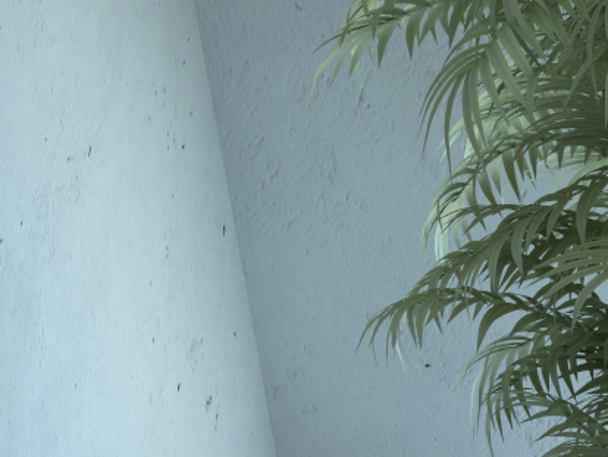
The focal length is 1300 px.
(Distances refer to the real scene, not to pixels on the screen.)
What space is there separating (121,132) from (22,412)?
0.54 metres

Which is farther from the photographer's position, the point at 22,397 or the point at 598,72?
the point at 22,397

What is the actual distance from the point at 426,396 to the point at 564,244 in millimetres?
1548

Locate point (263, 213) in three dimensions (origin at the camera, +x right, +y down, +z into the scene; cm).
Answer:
(-9, -3, 282)

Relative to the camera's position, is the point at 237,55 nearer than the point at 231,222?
Yes

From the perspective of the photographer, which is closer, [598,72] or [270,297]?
[598,72]

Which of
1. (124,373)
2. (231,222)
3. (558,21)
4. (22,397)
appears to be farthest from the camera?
(231,222)

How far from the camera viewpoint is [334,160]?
2.68 meters

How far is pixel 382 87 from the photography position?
2551mm

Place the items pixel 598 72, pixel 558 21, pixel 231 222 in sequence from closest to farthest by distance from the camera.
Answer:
pixel 598 72 < pixel 558 21 < pixel 231 222

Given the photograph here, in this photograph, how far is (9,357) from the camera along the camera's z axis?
6.52 feet

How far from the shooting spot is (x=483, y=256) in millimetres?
1447

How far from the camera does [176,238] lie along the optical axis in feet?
8.42

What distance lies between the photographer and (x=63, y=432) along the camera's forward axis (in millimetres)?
2171

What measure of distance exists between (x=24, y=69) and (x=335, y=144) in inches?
33.4

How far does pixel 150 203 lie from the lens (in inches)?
95.9

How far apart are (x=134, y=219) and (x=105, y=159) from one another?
0.17m

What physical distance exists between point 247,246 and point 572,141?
4.69 ft

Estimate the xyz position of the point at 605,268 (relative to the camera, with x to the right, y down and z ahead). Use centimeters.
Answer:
(26, 3, 116)

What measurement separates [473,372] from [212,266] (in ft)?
2.08

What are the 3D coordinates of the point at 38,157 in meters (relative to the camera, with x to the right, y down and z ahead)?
(-0.42, -0.11, 2.03)

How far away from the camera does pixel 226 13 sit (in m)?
2.56

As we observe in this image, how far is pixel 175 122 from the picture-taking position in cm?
252
